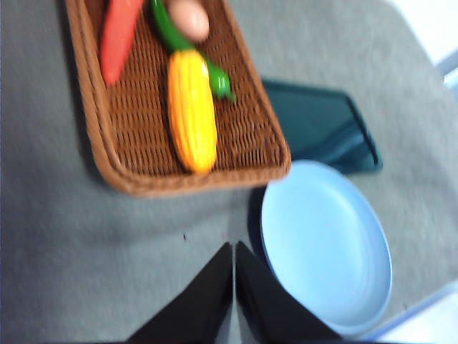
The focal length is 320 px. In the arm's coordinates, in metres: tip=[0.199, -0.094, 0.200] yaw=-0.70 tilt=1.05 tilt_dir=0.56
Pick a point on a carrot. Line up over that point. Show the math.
Carrot: at (116, 36)
Spot straight below the gripper: (125, 330)
Gap right in the picture: about -0.073 m
Gap up in the picture: about 0.255 m
Picture right, in the arm's axes = (cos(yaw), sin(yaw)) = (cos(-0.70), sin(-0.70)) = (0.765, -0.644)
Picture up, in the arm's axes = (-sin(yaw), cos(yaw)) = (0.644, 0.765)
Move = gap right * picture right + gap up * picture up = -0.073 * (0.765, -0.644) + 0.255 * (0.644, 0.765) = (0.108, 0.242) m
New position = tip + move = (0.199, -0.094) + (0.108, 0.242) = (0.307, 0.148) m
Distance to move = sqrt(0.108^2 + 0.242^2) = 0.265 m
Already lined up (within 0.02 m)? 0.265 >= 0.02, so no
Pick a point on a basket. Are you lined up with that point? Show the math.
Basket: at (266, 153)
Spot straight below the gripper: (125, 330)
Gap right in the picture: about 0.106 m
Gap up in the picture: about 0.177 m
Picture right, in the arm's axes = (cos(yaw), sin(yaw)) = (cos(-0.70), sin(-0.70)) = (0.765, -0.644)
Picture up, in the arm's axes = (-sin(yaw), cos(yaw)) = (0.644, 0.765)
Move = gap right * picture right + gap up * picture up = 0.106 * (0.765, -0.644) + 0.177 * (0.644, 0.765) = (0.195, 0.067) m
New position = tip + move = (0.199, -0.094) + (0.195, 0.067) = (0.394, -0.027) m
Distance to move = sqrt(0.195^2 + 0.067^2) = 0.206 m
Lined up (within 0.02 m)? 0.206 >= 0.02, so no
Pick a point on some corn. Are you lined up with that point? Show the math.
Corn: at (192, 107)
Spot straight below the gripper: (125, 330)
Gap right in the picture: about 0.012 m
Gap up in the picture: about 0.188 m
Picture right, in the arm's axes = (cos(yaw), sin(yaw)) = (cos(-0.70), sin(-0.70)) = (0.765, -0.644)
Picture up, in the arm's axes = (-sin(yaw), cos(yaw)) = (0.644, 0.765)
Move = gap right * picture right + gap up * picture up = 0.012 * (0.765, -0.644) + 0.188 * (0.644, 0.765) = (0.130, 0.136) m
New position = tip + move = (0.199, -0.094) + (0.130, 0.136) = (0.329, 0.042) m
Distance to move = sqrt(0.130^2 + 0.136^2) = 0.188 m
Lined up (within 0.02 m)? 0.188 >= 0.02, so no
